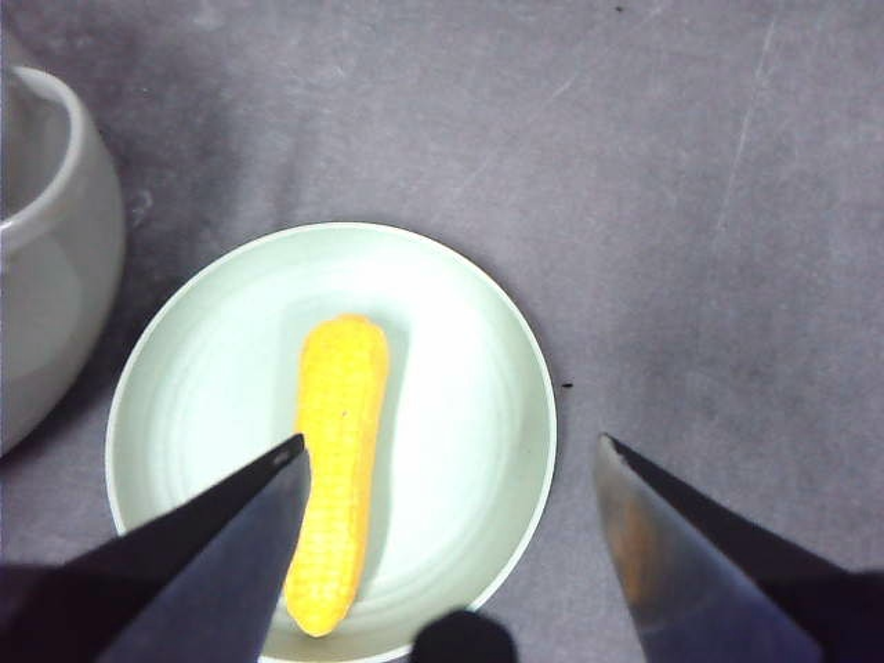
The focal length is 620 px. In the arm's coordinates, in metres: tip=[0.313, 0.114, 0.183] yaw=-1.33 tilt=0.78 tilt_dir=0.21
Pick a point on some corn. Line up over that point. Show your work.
Corn: at (346, 358)
Spot straight below the gripper: (437, 528)
Offset right in the picture: about -0.042 m
Offset up in the picture: about 0.067 m
Picture right, in the arm's axes = (cos(yaw), sin(yaw)) = (cos(-1.33), sin(-1.33)) = (0.238, -0.971)
Picture up, in the arm's axes = (-sin(yaw), cos(yaw)) = (0.971, 0.238)
Move = offset right * picture right + offset up * picture up = -0.042 * (0.238, -0.971) + 0.067 * (0.971, 0.238) = (0.055, 0.057) m
Target = tip + move = (0.313, 0.114) + (0.055, 0.057) = (0.368, 0.171) m
Length of the move = sqrt(0.055^2 + 0.057^2) = 0.079 m
Already lined up (within 0.02 m)? 0.079 >= 0.02, so no
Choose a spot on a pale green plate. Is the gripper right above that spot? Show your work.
Pale green plate: at (203, 399)
Spot straight below the gripper: (437, 528)
Offset right in the picture: about -0.114 m
Offset up in the picture: about 0.058 m
Picture right, in the arm's axes = (cos(yaw), sin(yaw)) = (cos(-1.33), sin(-1.33)) = (0.238, -0.971)
Picture up, in the arm's axes = (-sin(yaw), cos(yaw)) = (0.971, 0.238)
Move = offset right * picture right + offset up * picture up = -0.114 * (0.238, -0.971) + 0.058 * (0.971, 0.238) = (0.029, 0.124) m
Target = tip + move = (0.313, 0.114) + (0.029, 0.124) = (0.342, 0.238) m
Length of the move = sqrt(0.029^2 + 0.124^2) = 0.127 m
Lined up (within 0.02 m)? 0.127 >= 0.02, so no
